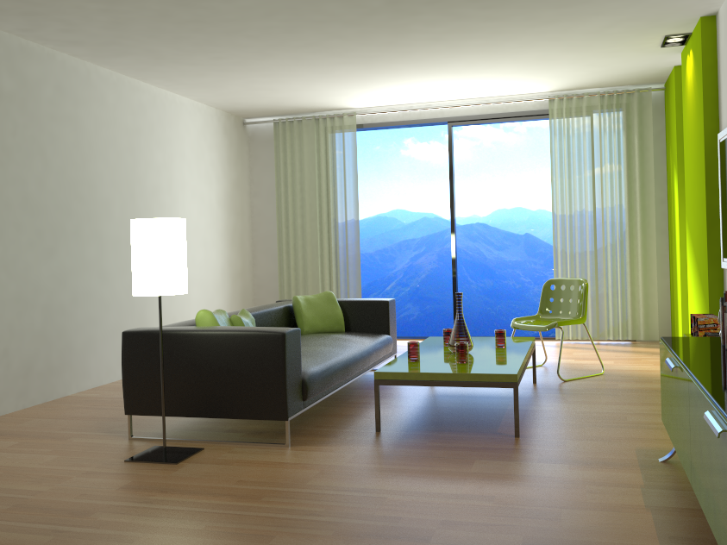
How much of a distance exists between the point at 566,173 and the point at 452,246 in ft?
4.76

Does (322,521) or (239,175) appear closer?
(322,521)

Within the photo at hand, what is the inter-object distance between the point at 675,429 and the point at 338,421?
83.5 inches

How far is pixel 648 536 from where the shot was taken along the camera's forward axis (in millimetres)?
2760

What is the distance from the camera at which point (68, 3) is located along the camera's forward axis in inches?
185

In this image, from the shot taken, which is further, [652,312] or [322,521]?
[652,312]

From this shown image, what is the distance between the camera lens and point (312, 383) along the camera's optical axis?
4425 millimetres

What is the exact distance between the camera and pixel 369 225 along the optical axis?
14.7 meters

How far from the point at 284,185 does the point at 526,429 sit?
524 centimetres

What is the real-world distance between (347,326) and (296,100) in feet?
9.26

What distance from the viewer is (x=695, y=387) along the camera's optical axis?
2.57m

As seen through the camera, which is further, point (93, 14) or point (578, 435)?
point (93, 14)

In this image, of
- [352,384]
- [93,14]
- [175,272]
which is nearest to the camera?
[175,272]

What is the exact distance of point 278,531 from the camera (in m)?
2.91

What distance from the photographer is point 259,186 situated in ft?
29.9

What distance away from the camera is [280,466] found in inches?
148

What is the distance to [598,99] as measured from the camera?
7.88 metres

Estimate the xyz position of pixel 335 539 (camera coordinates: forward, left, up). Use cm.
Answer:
(281, 10, -97)

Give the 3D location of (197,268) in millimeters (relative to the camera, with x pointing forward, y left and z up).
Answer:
(7838, 1711, 41)

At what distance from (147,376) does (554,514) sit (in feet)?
7.86

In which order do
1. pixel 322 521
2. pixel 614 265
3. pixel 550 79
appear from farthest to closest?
1. pixel 614 265
2. pixel 550 79
3. pixel 322 521

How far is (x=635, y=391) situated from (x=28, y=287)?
435cm

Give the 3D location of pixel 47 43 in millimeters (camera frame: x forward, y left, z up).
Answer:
(5560, 2325, 1686)
